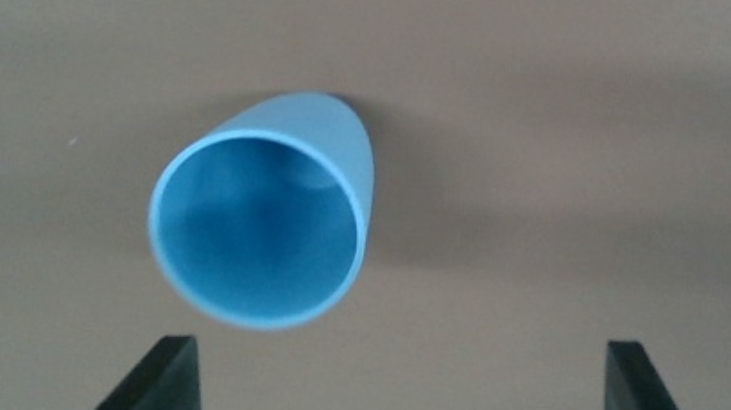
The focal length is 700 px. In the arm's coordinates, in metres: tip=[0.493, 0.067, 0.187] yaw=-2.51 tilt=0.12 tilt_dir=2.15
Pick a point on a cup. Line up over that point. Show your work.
Cup: at (260, 208)
Where the gripper would land: (430, 136)
Offset right in the image ≈ -0.076 m
Offset up in the image ≈ -0.021 m
Image right, in the arm's axes = (cos(yaw), sin(yaw)) = (cos(-2.51), sin(-2.51)) = (-0.807, -0.590)
Image up, in the arm's axes = (-sin(yaw), cos(yaw)) = (0.590, -0.807)
Move = offset right × image right + offset up × image up = -0.076 × (-0.807, -0.590) + (-0.021) × (0.590, -0.807) = (0.049, 0.062) m
Target = tip + move = (0.493, 0.067) + (0.049, 0.062) = (0.542, 0.129) m
Length of the move = √(0.049² + 0.062²) = 0.079 m
Lined up before moving (within 0.02 m)? 0.079 ≥ 0.02, so no
